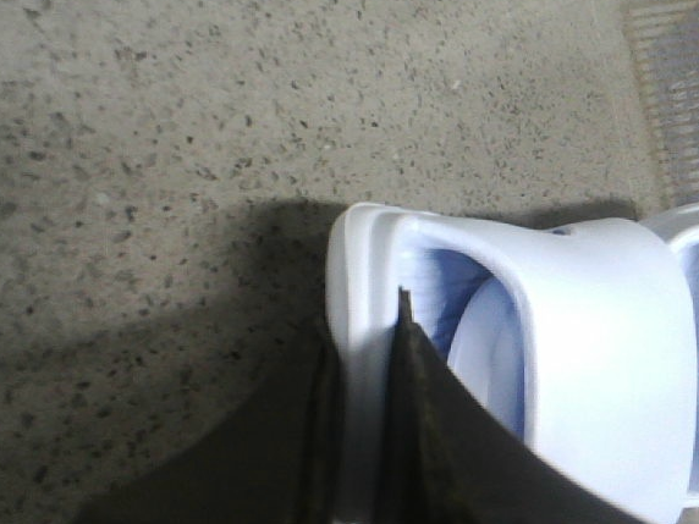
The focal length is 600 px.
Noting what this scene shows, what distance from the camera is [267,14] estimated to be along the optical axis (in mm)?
167

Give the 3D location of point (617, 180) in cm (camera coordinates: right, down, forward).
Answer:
(14.7, -4.5, 32.5)

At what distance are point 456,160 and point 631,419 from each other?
0.104 meters

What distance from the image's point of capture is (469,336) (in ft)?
0.553

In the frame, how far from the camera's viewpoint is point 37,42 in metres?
0.123

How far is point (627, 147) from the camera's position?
343 mm

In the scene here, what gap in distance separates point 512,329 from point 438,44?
120 millimetres

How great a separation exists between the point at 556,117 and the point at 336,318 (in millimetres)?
210

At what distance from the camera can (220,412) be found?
0.461ft

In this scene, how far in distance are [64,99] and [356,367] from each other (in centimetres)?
8.1

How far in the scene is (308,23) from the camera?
177mm

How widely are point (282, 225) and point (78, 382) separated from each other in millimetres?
62

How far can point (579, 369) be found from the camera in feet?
0.515

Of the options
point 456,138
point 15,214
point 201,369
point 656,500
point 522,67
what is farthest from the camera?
point 522,67

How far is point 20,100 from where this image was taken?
12.0 centimetres

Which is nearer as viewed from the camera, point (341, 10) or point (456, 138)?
point (341, 10)

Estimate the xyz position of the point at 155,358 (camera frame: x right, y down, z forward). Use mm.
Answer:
(-41, 21, 132)

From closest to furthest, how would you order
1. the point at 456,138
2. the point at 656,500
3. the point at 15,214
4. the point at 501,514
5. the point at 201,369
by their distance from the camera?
1. the point at 501,514
2. the point at 15,214
3. the point at 201,369
4. the point at 656,500
5. the point at 456,138

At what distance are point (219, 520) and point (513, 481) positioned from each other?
33 millimetres

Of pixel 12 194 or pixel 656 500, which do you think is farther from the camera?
pixel 656 500

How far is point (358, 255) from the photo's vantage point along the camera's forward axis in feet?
0.420

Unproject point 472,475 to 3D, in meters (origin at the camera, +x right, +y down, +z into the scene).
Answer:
(0.014, 0.024, 0.070)

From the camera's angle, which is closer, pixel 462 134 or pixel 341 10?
pixel 341 10
